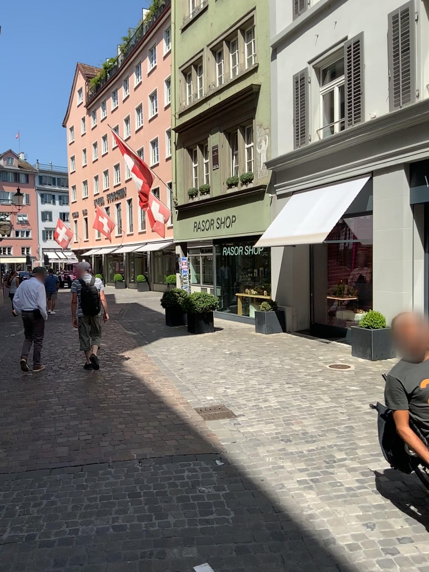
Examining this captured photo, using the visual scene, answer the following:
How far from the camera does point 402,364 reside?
10.4ft

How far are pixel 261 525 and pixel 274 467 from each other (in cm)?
85

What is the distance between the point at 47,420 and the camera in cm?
488

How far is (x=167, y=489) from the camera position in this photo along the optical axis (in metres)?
3.43

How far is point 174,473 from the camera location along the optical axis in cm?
369

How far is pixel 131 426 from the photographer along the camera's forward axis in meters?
4.72

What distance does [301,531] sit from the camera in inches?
114

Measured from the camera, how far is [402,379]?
3.10 m

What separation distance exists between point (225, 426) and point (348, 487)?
151 cm

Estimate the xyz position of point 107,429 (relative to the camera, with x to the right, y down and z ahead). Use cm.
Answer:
(-106, 141, 465)

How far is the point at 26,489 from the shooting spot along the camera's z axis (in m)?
3.46

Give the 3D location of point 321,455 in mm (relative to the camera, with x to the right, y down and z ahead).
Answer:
(894, 1441, 4004)

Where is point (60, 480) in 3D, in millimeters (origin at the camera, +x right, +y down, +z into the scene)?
(-1169, 1478, 3592)

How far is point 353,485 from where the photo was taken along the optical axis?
349 centimetres
